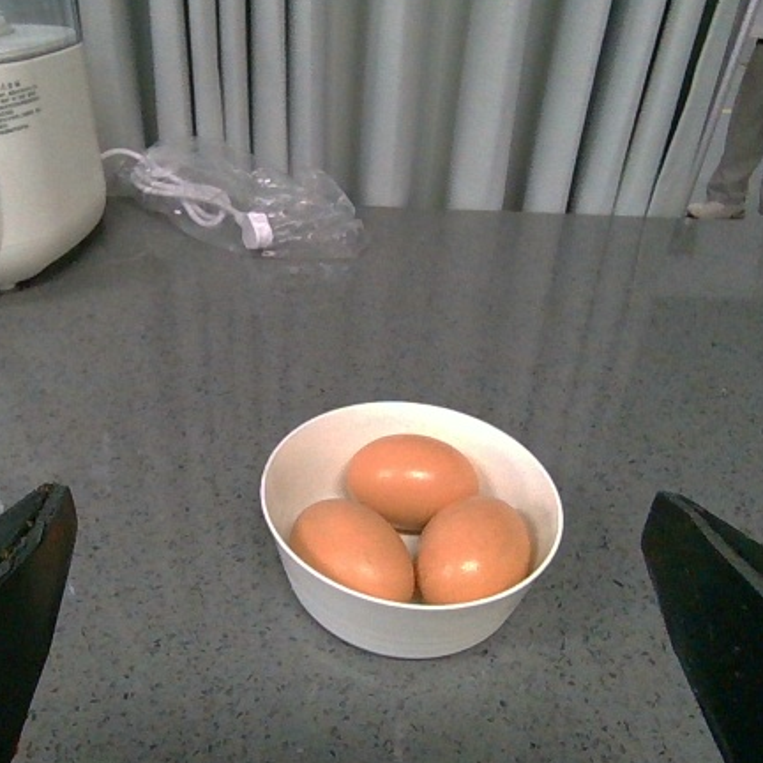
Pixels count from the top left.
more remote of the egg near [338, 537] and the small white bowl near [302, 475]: the small white bowl
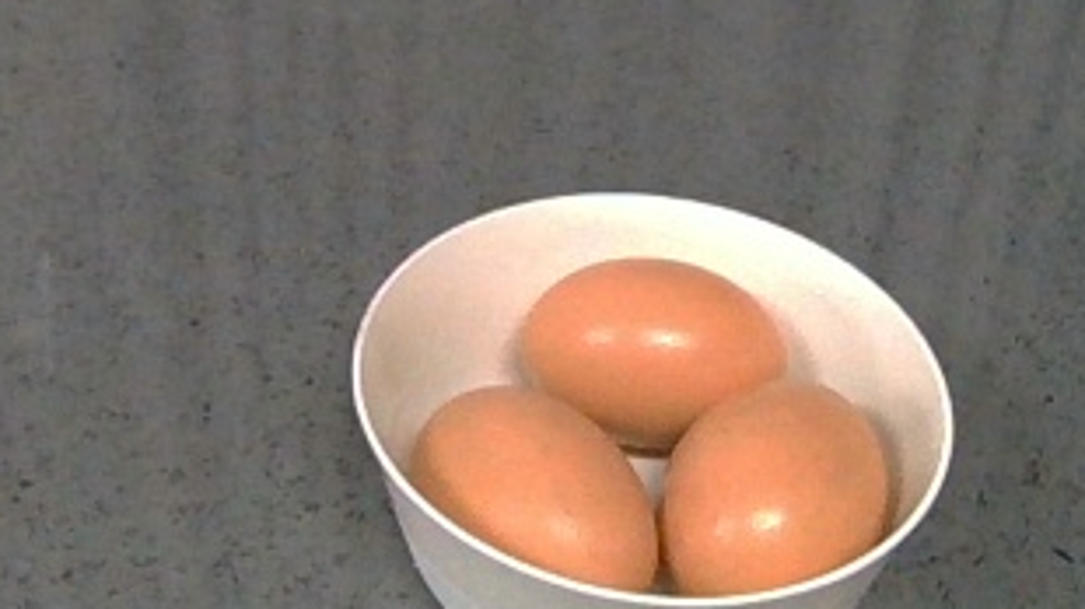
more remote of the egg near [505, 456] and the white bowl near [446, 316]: the white bowl
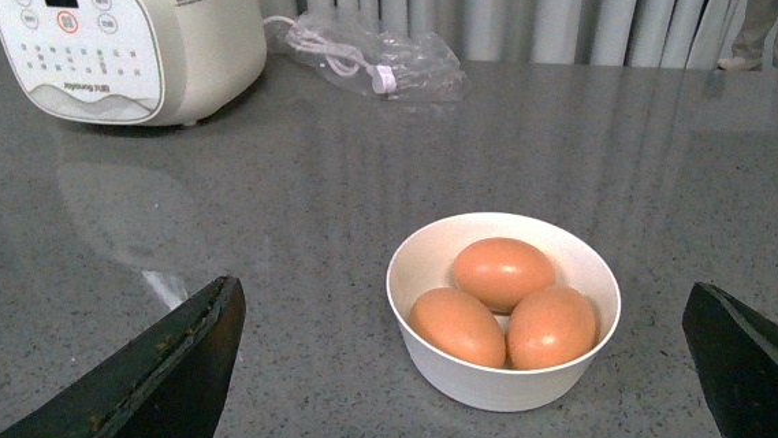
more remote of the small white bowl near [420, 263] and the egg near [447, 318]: the small white bowl
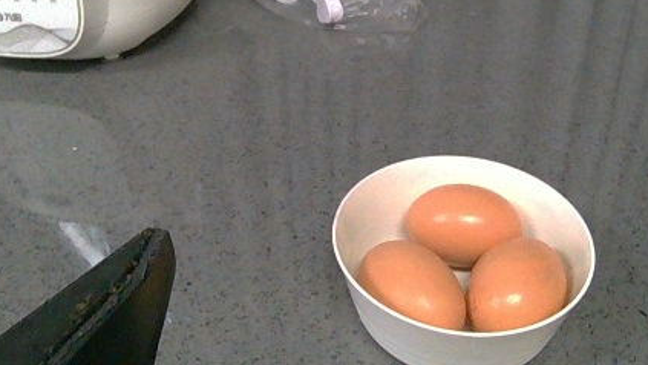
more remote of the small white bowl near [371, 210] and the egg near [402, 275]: the small white bowl
